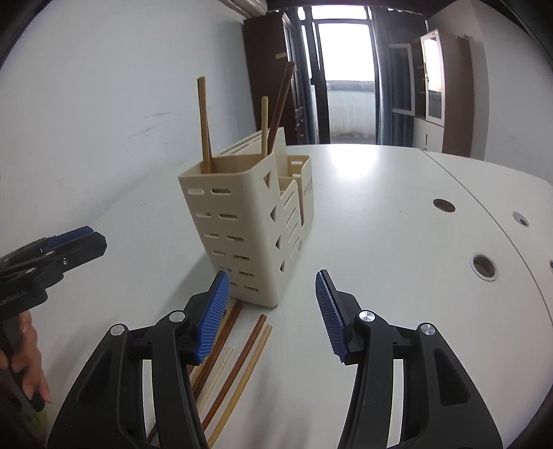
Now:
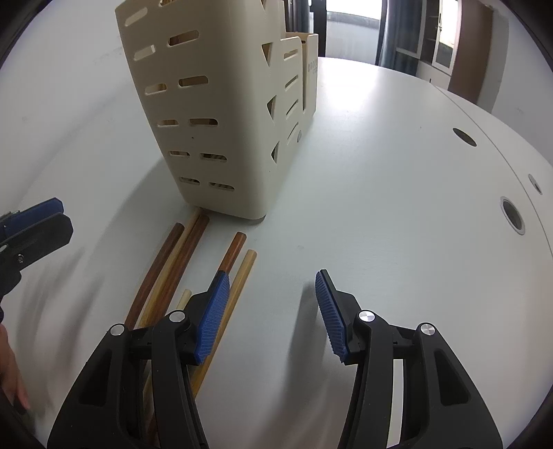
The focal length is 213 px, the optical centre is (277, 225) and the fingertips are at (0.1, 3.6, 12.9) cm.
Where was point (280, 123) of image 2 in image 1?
[285, 247]
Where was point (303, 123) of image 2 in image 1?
[303, 233]
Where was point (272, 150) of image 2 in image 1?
[280, 266]
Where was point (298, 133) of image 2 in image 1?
[298, 244]
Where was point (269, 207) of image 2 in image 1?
[280, 298]
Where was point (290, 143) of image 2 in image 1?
[292, 255]
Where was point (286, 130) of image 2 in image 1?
[289, 249]
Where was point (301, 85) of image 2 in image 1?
[298, 210]
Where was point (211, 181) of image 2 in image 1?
[244, 285]
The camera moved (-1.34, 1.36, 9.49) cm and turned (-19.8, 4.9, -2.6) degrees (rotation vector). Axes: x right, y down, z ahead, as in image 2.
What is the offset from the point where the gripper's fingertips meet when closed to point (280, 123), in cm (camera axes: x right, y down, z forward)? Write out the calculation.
In image 1: (285, 247)
Lens distortion: too large to triangulate
Depth by eye ≈ 13.6 cm
Right of the camera ≈ 0.2 cm
Down from the camera ≈ -7.1 cm
Offset = (right, down, depth) − fingertips = (0.2, -7.1, 13.6) − (0.1, 3.6, 12.9) = (0.1, -10.7, 0.7) cm
Between the fingers? no
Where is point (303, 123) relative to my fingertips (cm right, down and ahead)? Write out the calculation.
In image 1: (303, 233)
Lens distortion: too large to triangulate
Depth by eye ≈ 21.1 cm
Right of the camera ≈ 2.9 cm
Down from the camera ≈ -11.1 cm
Offset = (right, down, depth) − fingertips = (2.9, -11.1, 21.1) − (0.1, 3.6, 12.9) = (2.8, -14.7, 8.2) cm
Between the fingers? no
